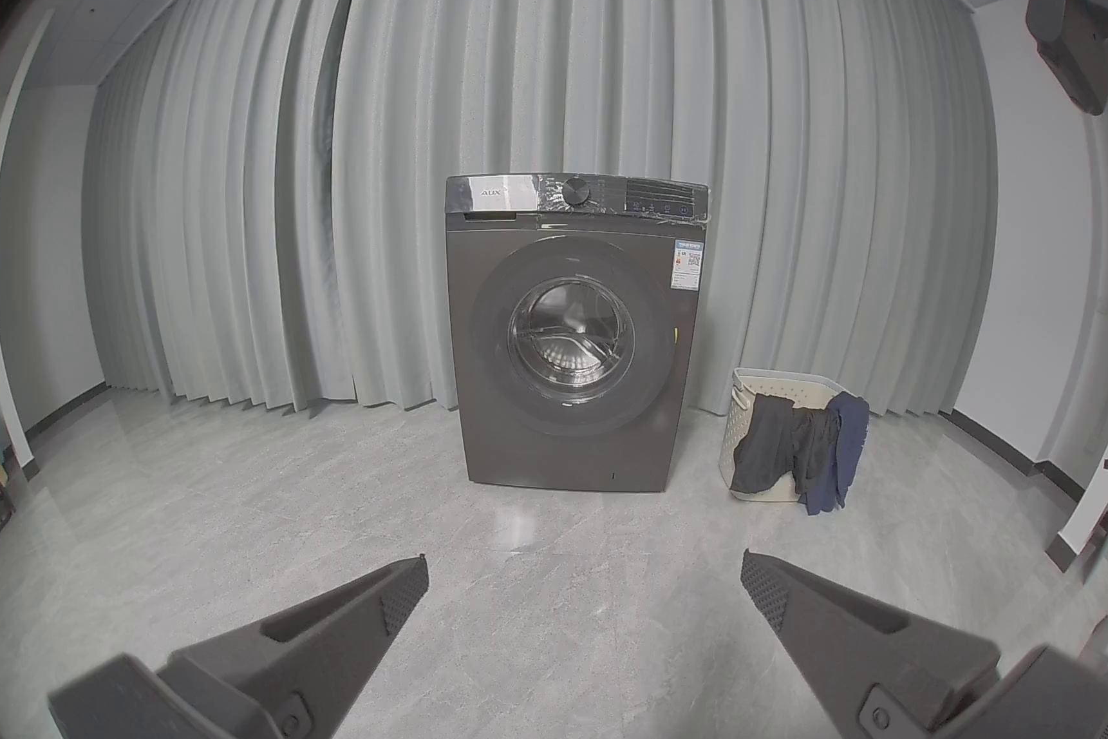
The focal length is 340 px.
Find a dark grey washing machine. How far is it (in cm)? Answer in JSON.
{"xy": [575, 278], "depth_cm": 70.7}
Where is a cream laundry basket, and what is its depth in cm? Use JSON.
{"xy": [807, 391], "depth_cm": 101.5}
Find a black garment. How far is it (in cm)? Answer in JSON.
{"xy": [786, 439], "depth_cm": 78.6}
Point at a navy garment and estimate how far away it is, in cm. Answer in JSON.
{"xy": [850, 412], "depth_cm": 76.0}
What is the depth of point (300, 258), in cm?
109.1
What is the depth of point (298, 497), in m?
0.83
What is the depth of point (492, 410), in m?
0.86
